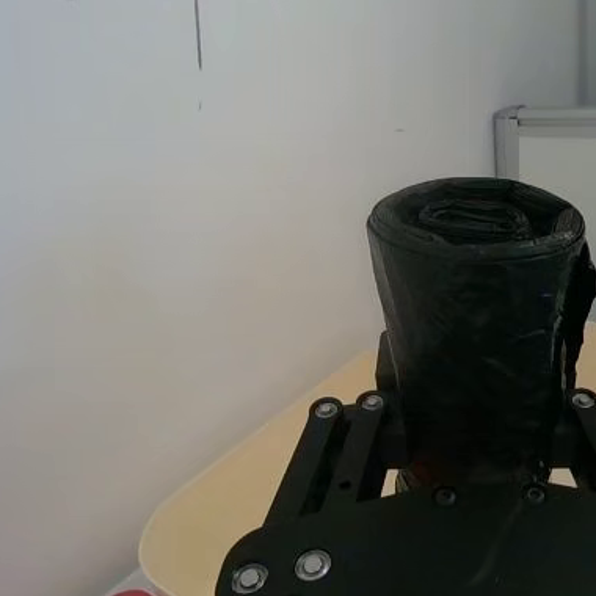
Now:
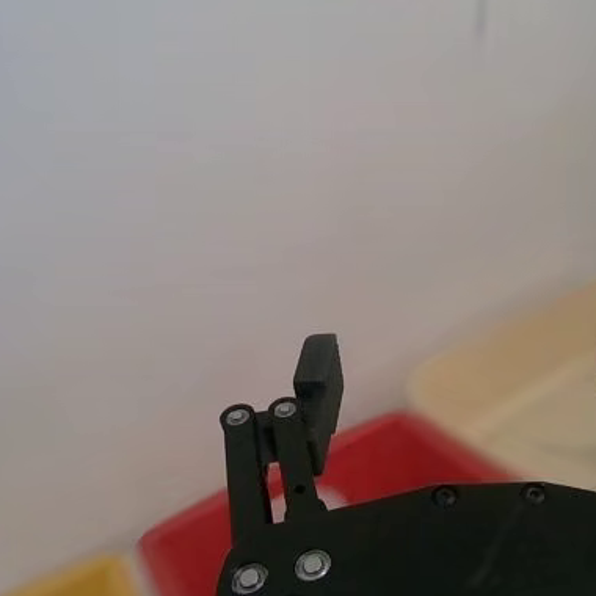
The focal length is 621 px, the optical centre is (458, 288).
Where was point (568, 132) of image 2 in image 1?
[328, 174]
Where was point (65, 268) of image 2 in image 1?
out of view
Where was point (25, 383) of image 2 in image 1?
out of view
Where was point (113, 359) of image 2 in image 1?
out of view
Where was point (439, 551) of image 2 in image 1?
on the gripper
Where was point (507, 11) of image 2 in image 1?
[233, 35]
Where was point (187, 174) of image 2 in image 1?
out of view
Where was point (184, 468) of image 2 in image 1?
out of view
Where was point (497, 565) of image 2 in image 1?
on the gripper
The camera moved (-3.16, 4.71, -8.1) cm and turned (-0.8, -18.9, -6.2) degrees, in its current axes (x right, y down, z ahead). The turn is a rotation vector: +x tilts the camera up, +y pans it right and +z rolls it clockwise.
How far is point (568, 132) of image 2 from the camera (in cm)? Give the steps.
Match in image 1: (328, 174)
Lens distortion: small
Without the rotation = (328, 174) rotated by (0.8, 18.9, 6.2) degrees = (548, 164)
Parallax in y = 164 - 132 = 32 px
Pixels from centre = 164 - 288 = -124 px
Depth = (focal length * move down - pixels from centre * move ahead) / parallax = (621 * 4.71 - (-124) * (-8.1)) / 32 = (2924.91 - 1004.4) / 32 = 1920.51 / 32 = 60.0 cm
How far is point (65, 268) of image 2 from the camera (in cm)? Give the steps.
Match in image 1: out of view, so can't triangulate
Estimated depth ~ 35.3 cm
